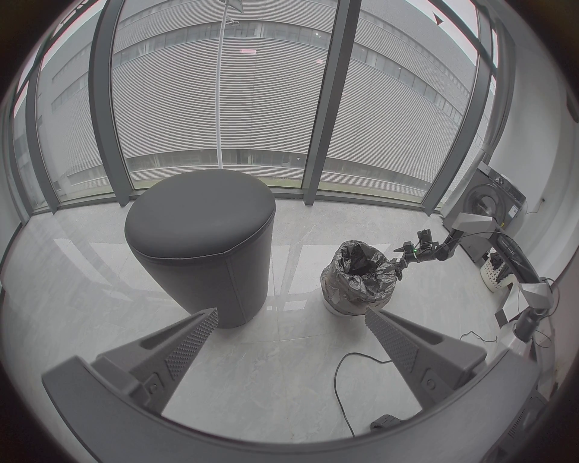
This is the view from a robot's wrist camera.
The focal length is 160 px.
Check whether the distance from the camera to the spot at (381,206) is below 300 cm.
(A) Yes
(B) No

A

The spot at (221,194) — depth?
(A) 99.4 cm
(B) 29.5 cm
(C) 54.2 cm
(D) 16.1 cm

B

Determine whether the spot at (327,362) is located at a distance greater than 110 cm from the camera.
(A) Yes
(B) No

B

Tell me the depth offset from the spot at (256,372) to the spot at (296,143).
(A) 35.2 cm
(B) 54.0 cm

B

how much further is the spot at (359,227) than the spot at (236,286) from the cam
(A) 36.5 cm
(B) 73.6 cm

B

